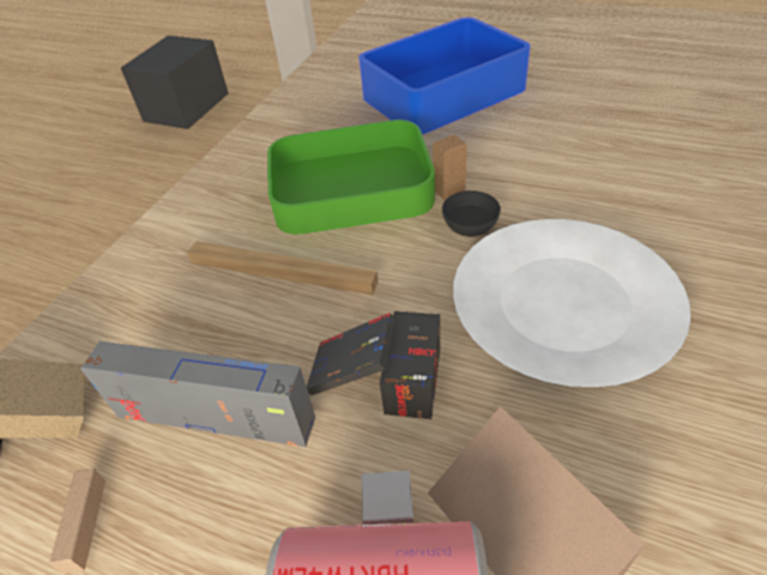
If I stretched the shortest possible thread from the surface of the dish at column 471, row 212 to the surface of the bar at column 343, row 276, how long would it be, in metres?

~0.089m.

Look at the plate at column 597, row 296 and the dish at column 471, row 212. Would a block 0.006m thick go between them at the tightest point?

Yes.

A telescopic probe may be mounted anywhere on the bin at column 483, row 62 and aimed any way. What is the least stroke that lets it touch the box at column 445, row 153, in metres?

~0.102m.

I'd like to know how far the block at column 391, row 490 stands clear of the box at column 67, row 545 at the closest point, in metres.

~0.179m.

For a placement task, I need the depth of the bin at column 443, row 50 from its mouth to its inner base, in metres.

~0.049m.

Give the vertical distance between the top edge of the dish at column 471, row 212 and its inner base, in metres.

~0.015m.

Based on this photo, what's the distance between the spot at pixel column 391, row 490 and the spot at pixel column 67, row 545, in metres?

~0.203m.

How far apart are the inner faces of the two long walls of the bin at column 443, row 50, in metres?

~0.118m.

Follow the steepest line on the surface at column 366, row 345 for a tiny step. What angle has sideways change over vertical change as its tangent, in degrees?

~54 degrees.

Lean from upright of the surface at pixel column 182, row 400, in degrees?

~0 degrees.

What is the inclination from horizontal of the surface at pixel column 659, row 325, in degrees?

~14 degrees.

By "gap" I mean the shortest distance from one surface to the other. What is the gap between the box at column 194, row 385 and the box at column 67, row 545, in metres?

~0.048m.

